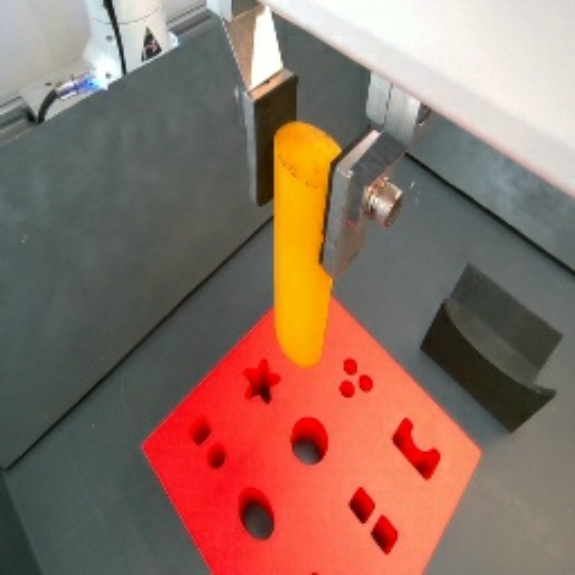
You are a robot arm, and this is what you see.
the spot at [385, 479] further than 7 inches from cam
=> Yep
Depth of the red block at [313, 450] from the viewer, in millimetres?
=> 375
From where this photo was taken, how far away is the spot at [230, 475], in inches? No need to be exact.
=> 13
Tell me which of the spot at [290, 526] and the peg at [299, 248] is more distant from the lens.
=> spot at [290, 526]
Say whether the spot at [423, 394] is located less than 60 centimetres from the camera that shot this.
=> Yep
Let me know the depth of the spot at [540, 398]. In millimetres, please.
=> 342
